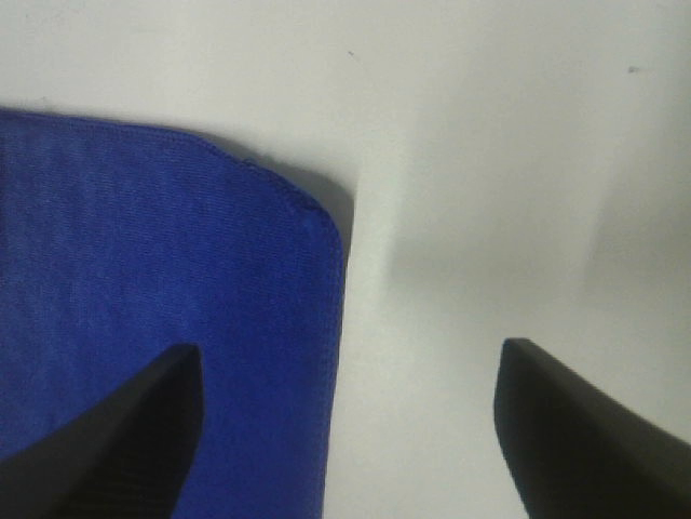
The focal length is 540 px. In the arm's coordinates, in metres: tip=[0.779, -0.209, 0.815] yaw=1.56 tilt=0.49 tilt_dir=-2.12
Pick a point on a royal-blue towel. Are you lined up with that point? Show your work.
Royal-blue towel: at (147, 242)
Where the gripper would land: (413, 323)
Gap right in the image ≈ -0.103 m
Gap up in the image ≈ 0.019 m
Image right, in the arm's axes = (cos(yaw), sin(yaw)) = (cos(1.56), sin(1.56)) = (0.011, 1.000)
Image up, in the arm's axes = (-sin(yaw), cos(yaw)) = (-1.000, 0.011)
Move = gap right × image right + gap up × image up = -0.103 × (0.011, 1.000) + 0.019 × (-1.000, 0.011) = (-0.020, -0.103) m
Target = tip + move = (0.779, -0.209) + (-0.020, -0.103) = (0.759, -0.312) m
Distance to move = √((-0.020)² + (-0.103)²) = 0.105 m
Lined up (within 0.02 m)? 0.105 ≥ 0.02, so no
